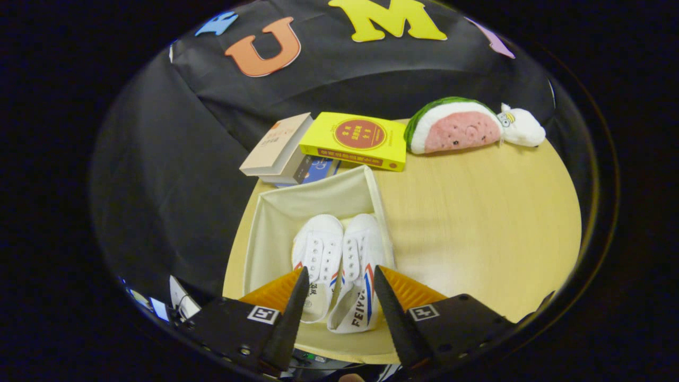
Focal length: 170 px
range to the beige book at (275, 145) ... 464 millimeters
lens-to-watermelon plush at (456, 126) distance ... 313 millimeters
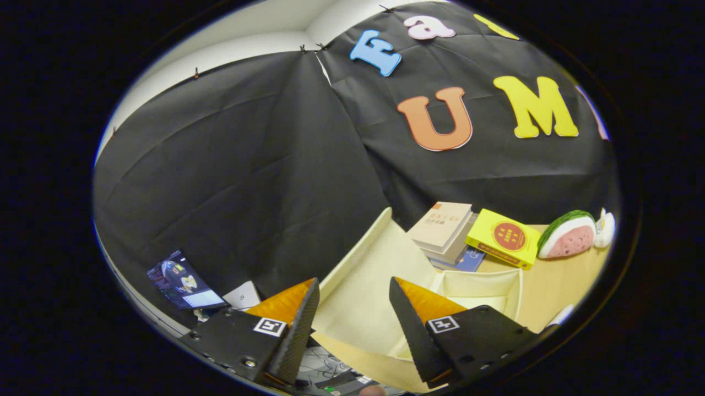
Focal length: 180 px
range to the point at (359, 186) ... 958 millimeters
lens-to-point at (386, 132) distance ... 884 millimeters
